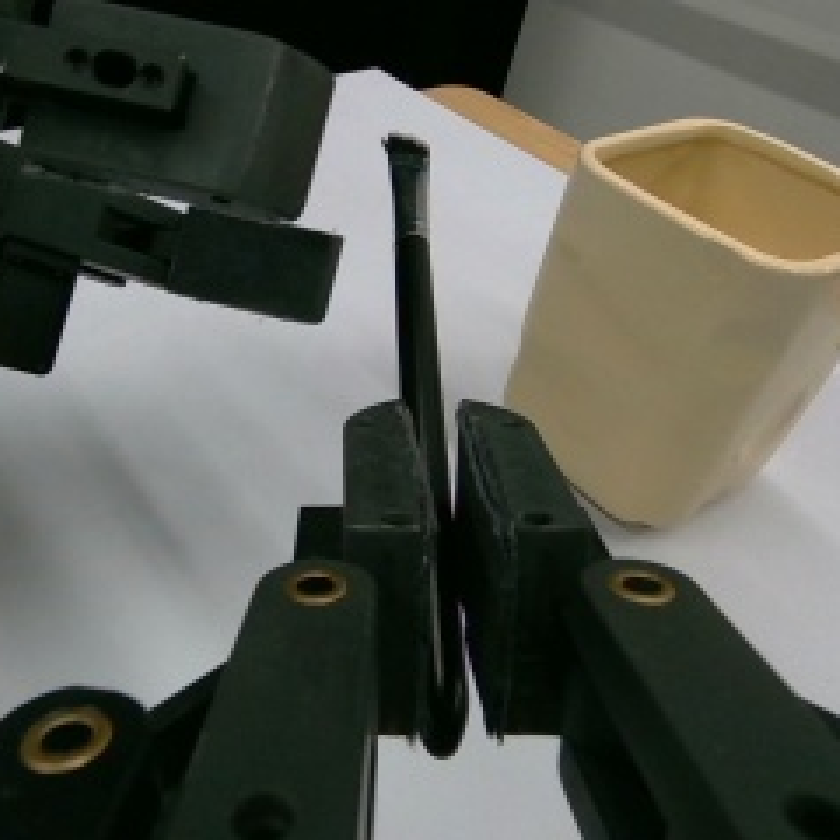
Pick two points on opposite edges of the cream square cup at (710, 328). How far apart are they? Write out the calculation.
Physical span ≈ 9.8 cm
Edge pixels: (553, 225), (814, 396)
Span in pixels = √((814 − 553)² + (396 − 225)²) = 312 px
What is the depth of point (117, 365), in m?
0.30
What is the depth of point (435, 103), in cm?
53.7
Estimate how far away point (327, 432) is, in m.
0.28
